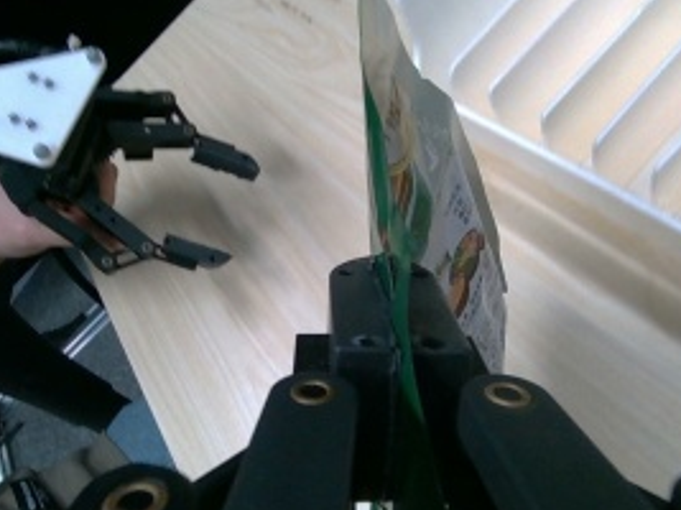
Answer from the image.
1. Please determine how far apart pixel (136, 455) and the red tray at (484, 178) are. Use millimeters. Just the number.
not in view
2. Point to the tray.
(661, 95)
